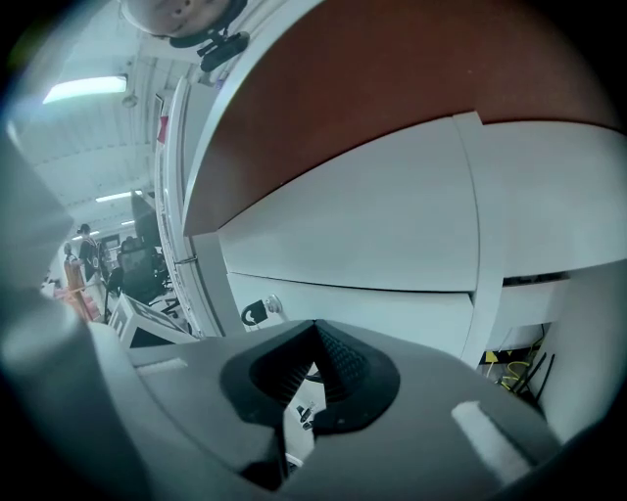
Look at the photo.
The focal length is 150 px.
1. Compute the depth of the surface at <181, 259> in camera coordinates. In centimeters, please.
About 36.9 centimeters.
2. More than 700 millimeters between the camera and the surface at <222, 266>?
nope
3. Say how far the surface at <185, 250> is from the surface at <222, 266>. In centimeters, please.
The distance is about 13.8 centimeters.
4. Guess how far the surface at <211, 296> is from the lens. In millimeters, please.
The surface at <211, 296> sits about 434 millimeters away.
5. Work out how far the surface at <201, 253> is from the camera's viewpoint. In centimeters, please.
Around 42.1 centimeters.
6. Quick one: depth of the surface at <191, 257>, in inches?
Approximately 15.5 inches.
